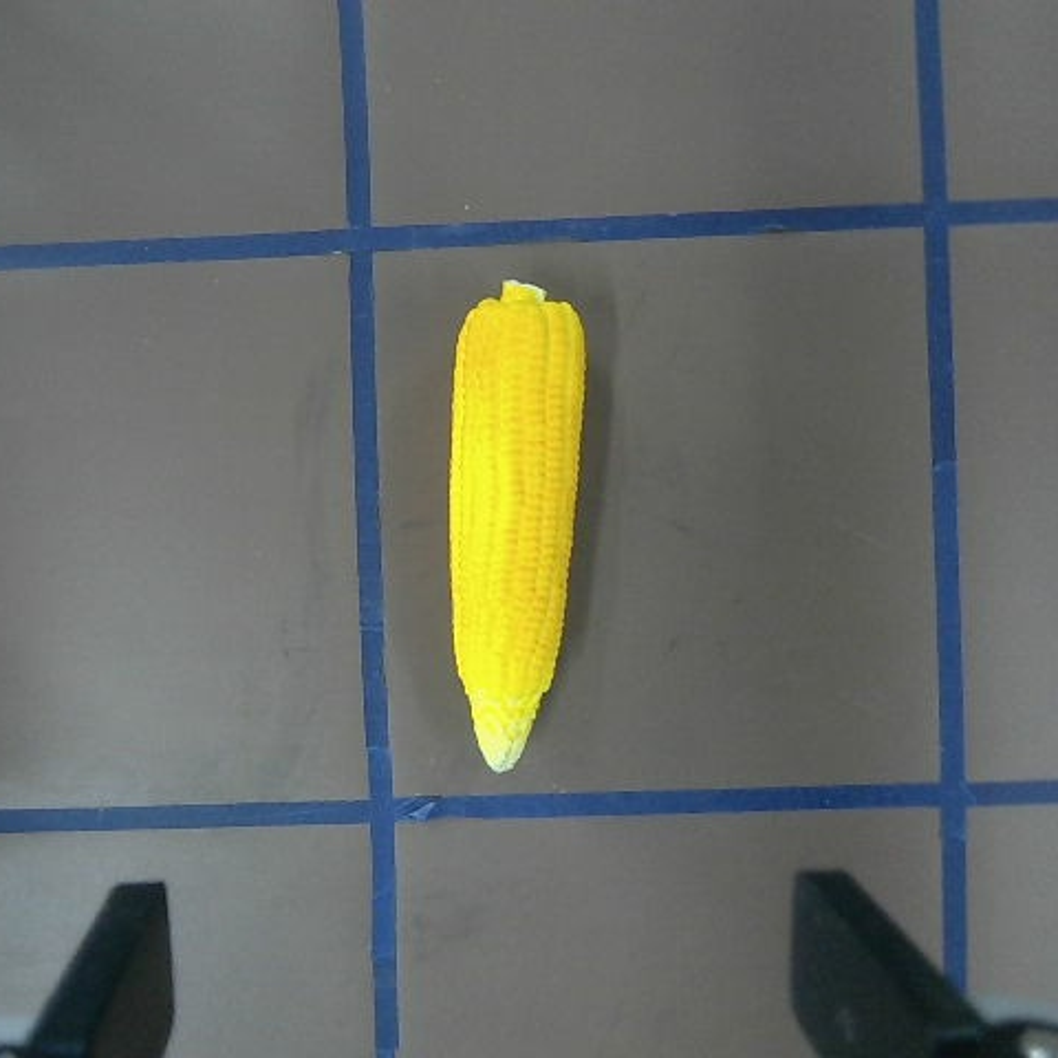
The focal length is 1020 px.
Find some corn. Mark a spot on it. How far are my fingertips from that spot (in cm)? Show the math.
Where the fingertips would meet: at (475, 901), depth ≈ 16.0 cm
Corn: at (519, 373), depth ≈ 37.3 cm
Forward = object depth - fingertip depth = 37.3 - 16.0 = 21.3 cm
Right of the fingertips ≈ 3.2 cm
Down from the fingertips ≈ -11.6 cm
Distance = √(forward² + right² + down²) = √(21.3² + 3.2² + (-11.6)²) = 24.5 cm
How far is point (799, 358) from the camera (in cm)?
41.5
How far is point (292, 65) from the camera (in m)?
0.42
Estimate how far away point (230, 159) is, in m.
0.42
